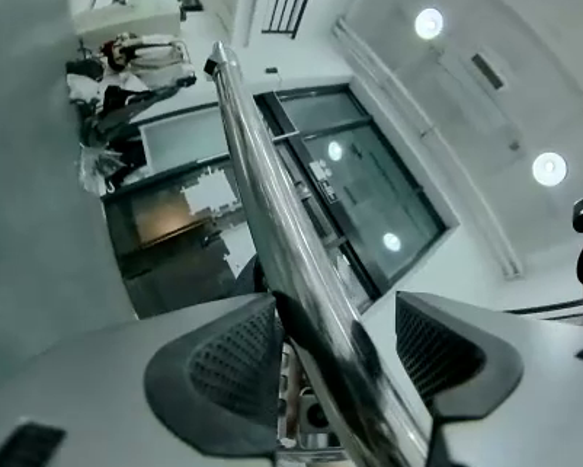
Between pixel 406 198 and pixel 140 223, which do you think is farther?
pixel 406 198

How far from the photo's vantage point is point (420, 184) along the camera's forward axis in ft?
11.368

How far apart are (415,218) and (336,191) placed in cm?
153.3

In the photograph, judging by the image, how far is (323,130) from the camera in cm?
330.7

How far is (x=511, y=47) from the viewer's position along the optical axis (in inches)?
63.29

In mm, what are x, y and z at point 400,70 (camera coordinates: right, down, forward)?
(2013, -3115, 3162)

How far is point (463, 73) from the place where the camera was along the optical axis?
2.281 m

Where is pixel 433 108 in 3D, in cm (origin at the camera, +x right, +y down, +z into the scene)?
(252.6, -221.3, 301.5)

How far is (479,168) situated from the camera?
9.493 feet

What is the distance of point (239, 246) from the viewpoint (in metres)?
2.651

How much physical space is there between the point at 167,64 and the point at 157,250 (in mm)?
2163

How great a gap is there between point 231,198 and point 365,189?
2.017 meters

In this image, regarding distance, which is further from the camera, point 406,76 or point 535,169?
point 406,76

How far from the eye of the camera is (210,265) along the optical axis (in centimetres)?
253.9

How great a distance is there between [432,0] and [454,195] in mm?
3834

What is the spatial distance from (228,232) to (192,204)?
55.4 centimetres

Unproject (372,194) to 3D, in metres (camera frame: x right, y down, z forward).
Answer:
(1.300, -0.612, 3.347)

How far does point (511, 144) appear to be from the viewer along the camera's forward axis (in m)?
2.263

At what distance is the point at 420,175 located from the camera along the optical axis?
3.378 m

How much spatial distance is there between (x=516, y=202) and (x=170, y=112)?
18.751ft

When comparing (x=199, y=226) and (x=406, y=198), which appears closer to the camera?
(x=199, y=226)
